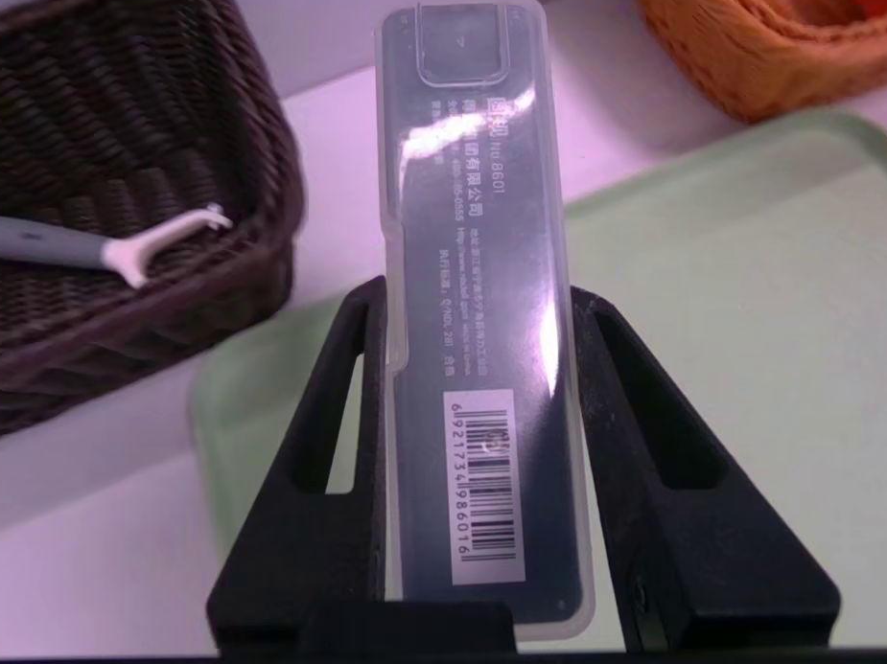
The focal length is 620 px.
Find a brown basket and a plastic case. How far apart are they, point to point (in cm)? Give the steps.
Brown basket: pixel (80, 114), depth ~ 34.0 cm
Plastic case: pixel (489, 518), depth ~ 14.5 cm
Offset across the image ~ 26.3 cm
Depth offset = 34.0 - 14.5 = 19.5 cm
Distance = sqrt(offset across the image**2 + depth offset**2) = sqrt(26.3**2 + 19.5**2) = 32.7 cm
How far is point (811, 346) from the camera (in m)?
0.28
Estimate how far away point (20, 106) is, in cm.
32.5
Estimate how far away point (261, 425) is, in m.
0.30
